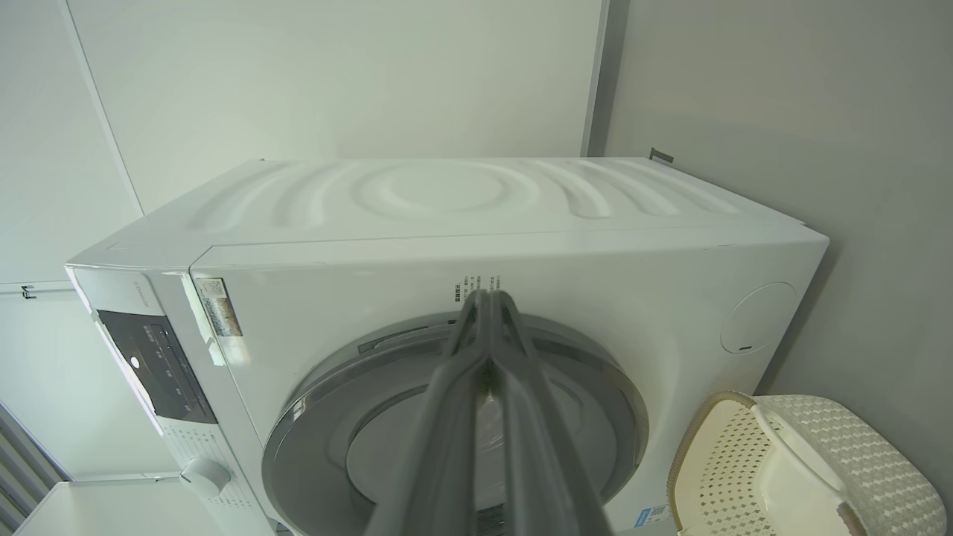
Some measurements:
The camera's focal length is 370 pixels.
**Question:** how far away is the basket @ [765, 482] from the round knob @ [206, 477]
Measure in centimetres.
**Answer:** 69.7 cm

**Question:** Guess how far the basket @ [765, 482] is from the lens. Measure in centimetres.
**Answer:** 47.8 cm

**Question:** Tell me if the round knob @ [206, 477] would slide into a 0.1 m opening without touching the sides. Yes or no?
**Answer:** yes

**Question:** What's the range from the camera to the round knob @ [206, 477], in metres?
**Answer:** 0.388 m

